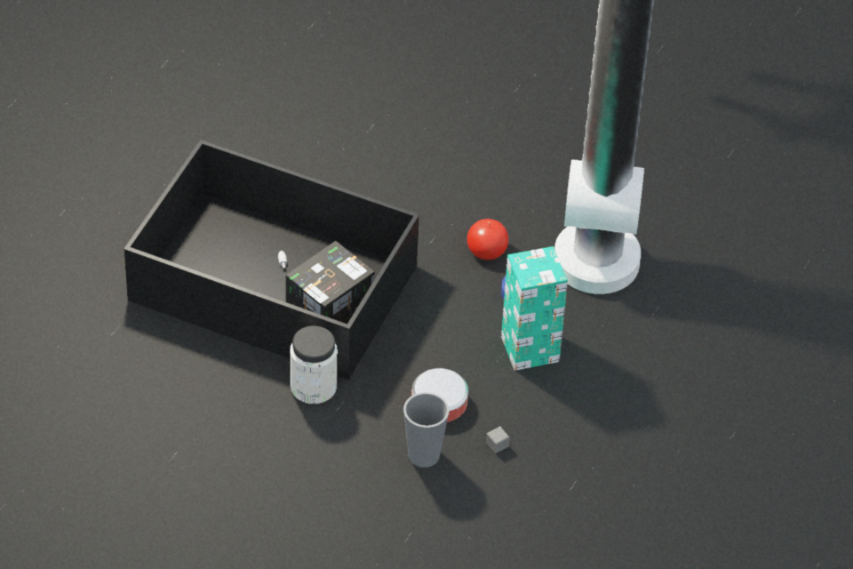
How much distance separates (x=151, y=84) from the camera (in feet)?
15.64

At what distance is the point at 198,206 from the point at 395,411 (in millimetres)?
524

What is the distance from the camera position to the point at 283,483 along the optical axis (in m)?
4.21

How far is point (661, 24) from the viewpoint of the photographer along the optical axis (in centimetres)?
490.7

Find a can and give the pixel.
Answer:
(444,388)

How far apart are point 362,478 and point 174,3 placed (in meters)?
1.08

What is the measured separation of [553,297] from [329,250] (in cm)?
38.5

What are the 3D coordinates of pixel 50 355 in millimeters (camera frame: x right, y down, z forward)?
(-578, 108, 4364)

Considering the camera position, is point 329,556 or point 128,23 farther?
point 128,23

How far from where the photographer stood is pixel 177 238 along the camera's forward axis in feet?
14.87

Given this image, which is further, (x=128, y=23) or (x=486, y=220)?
(x=128, y=23)

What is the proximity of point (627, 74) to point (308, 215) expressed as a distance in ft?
2.01

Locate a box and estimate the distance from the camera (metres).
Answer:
(534,308), 4.275 metres

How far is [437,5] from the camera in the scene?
4921mm

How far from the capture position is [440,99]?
476.7 centimetres

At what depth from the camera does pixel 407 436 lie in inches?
165.70

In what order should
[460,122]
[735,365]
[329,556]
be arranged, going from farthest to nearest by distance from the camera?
[460,122], [735,365], [329,556]

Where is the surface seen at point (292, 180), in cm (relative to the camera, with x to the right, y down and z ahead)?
(-21.1, -16.3, 448.3)

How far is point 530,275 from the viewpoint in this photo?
13.948ft
